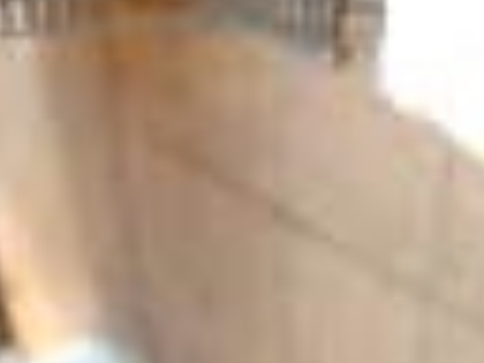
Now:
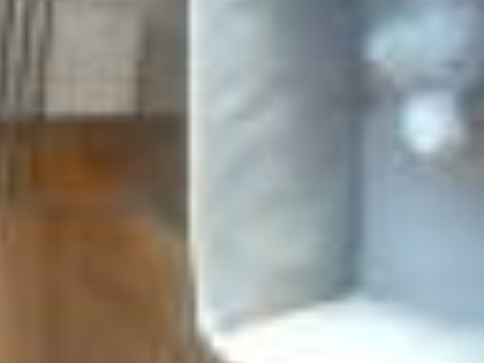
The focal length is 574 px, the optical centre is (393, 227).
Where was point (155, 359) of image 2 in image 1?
[235, 222]
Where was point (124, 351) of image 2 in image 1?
[204, 212]
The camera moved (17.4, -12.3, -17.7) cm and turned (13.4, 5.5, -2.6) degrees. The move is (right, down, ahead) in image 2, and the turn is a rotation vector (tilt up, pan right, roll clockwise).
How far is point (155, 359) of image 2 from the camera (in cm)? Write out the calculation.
Same point in image 1: (235, 222)
Lens distortion: too large to triangulate
Estimated depth ≈ 225.8 cm
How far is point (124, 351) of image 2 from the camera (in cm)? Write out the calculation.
Same point in image 1: (204, 212)
Lens distortion: too large to triangulate
Estimated depth ≈ 240.5 cm
